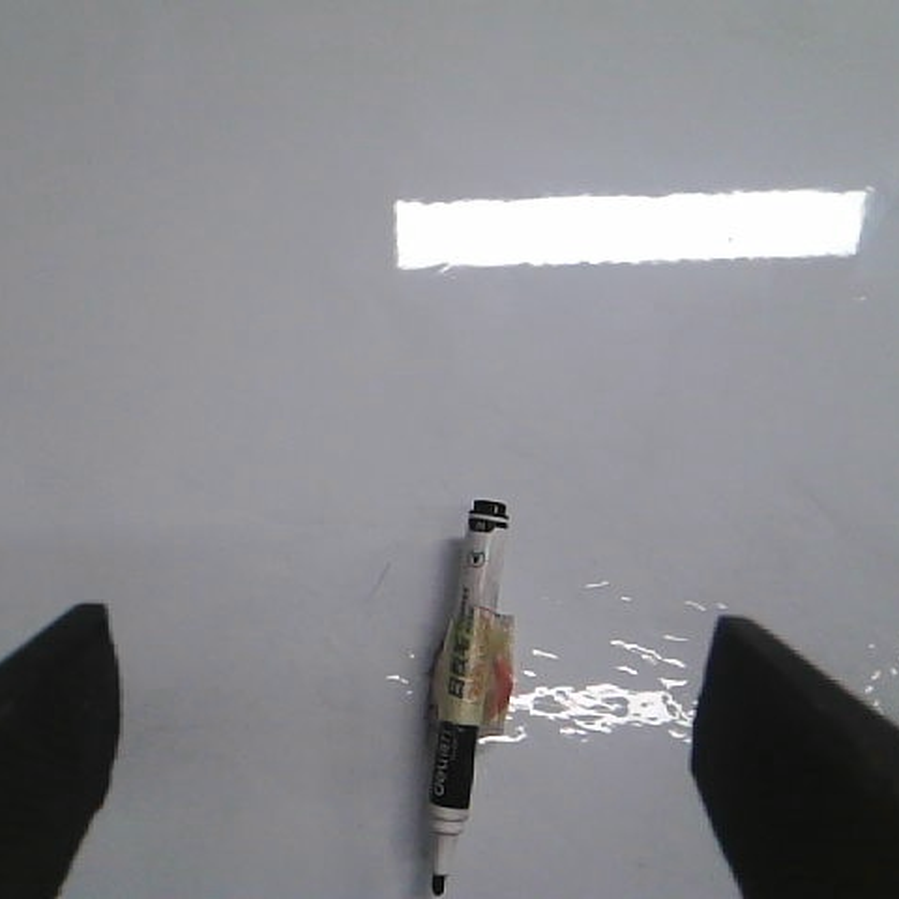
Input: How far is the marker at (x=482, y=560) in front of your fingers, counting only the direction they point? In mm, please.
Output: approximately 203 mm
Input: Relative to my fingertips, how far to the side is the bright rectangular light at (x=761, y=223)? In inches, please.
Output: 6.2 in right
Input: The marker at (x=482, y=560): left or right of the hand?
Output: right
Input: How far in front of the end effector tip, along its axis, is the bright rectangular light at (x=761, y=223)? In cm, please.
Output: approximately 31.2 cm
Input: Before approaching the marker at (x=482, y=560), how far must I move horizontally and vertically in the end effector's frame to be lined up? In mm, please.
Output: 28 mm right; 100 mm down
